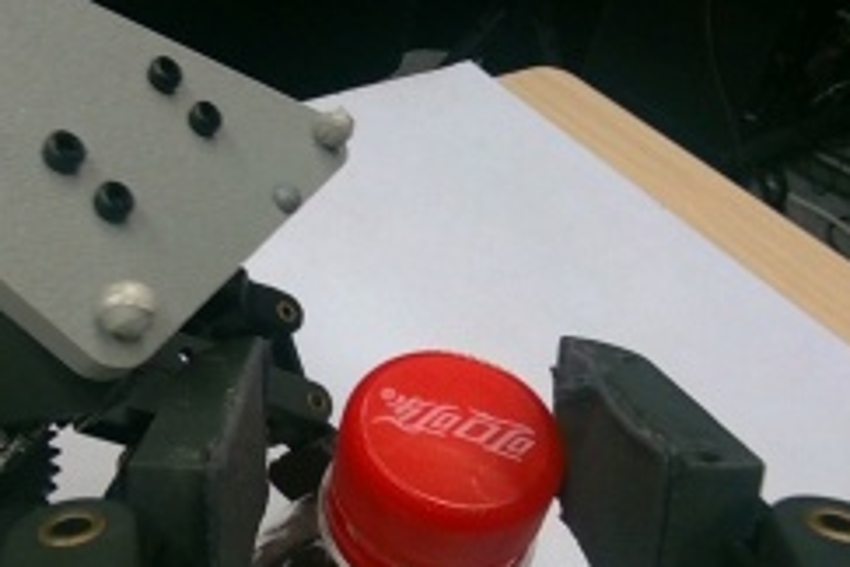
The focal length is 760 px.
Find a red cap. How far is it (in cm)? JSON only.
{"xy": [445, 470], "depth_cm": 9.3}
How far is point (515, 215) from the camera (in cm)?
45.6
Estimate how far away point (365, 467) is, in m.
0.093
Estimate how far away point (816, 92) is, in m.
1.658
